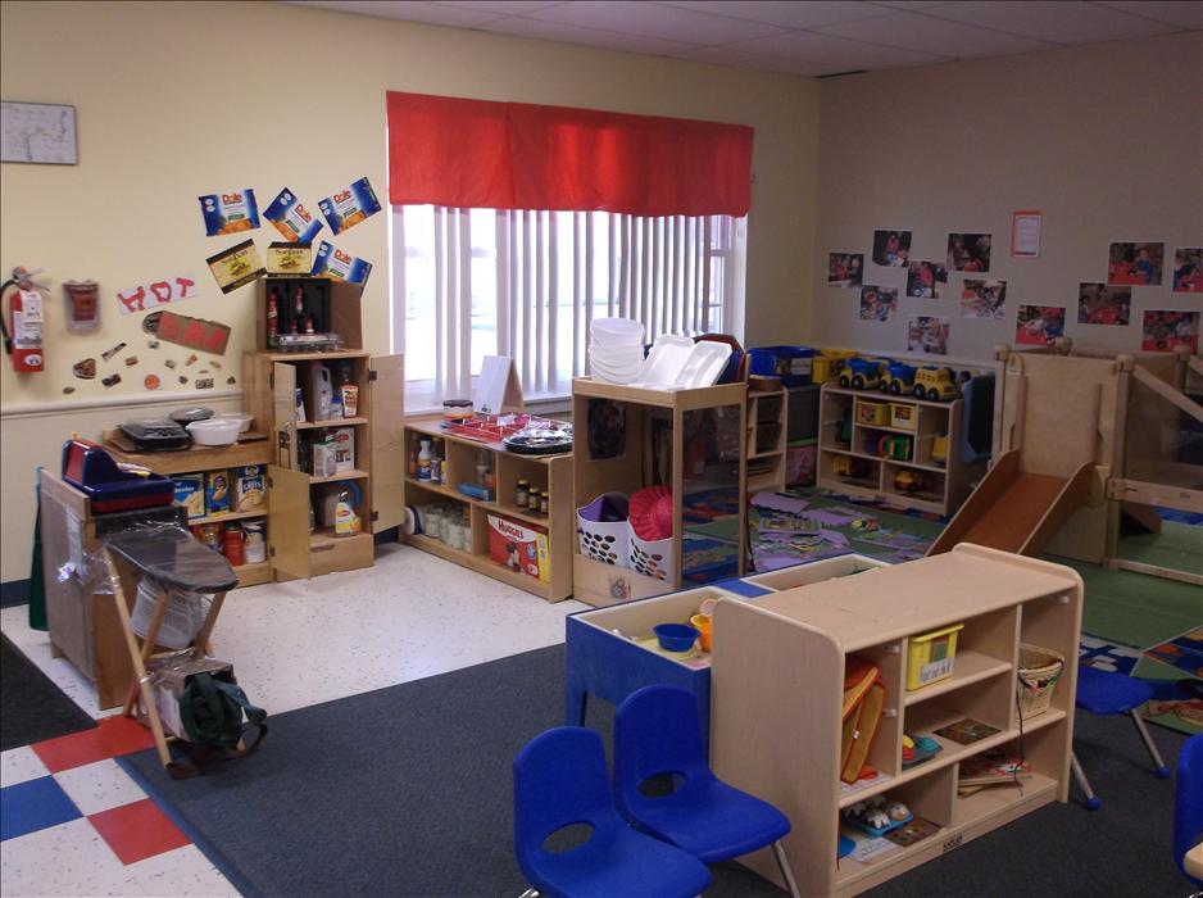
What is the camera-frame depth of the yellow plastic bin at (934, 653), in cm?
324.4
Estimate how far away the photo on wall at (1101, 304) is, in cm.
710.2
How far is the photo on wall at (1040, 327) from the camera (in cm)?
740.6
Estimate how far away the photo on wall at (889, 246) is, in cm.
818.8
